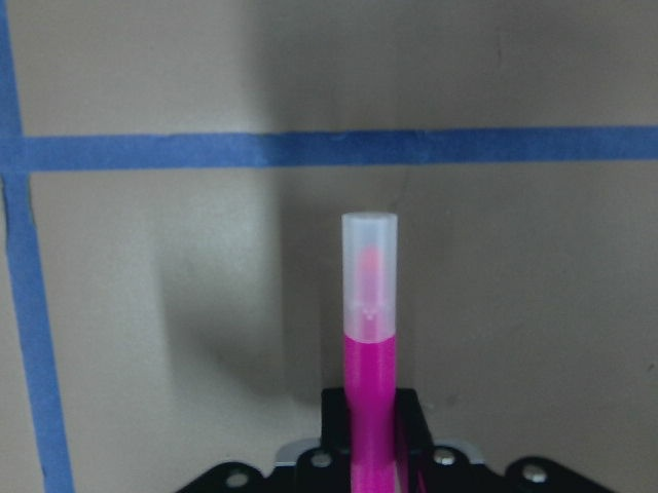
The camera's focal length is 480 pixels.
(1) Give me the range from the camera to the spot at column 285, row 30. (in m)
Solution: 0.134
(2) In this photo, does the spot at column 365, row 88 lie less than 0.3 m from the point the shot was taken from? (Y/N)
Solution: Y
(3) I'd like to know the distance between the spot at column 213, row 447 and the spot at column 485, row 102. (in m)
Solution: 0.140
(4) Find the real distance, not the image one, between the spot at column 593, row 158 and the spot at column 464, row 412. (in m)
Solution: 0.091
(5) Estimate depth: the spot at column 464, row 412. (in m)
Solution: 0.160
